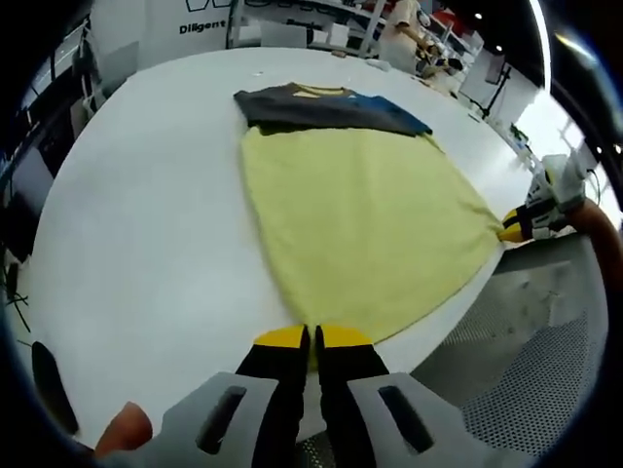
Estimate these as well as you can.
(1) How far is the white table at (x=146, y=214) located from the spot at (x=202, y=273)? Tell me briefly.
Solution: Just about 8.7 cm.
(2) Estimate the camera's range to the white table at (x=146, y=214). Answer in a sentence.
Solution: The depth is 14.1 cm.
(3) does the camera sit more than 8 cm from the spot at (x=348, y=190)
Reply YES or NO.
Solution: YES
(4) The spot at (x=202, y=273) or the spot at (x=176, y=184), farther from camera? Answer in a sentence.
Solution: The spot at (x=176, y=184), it's more distant.
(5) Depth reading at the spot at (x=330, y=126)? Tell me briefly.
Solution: Approximately 26.3 cm.
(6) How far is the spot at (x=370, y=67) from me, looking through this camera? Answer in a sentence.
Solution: I'd say 74.0 cm.
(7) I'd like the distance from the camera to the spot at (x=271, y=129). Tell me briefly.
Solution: Looks like 23.1 cm.
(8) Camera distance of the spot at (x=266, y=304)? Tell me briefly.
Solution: 13.0 cm from the camera.
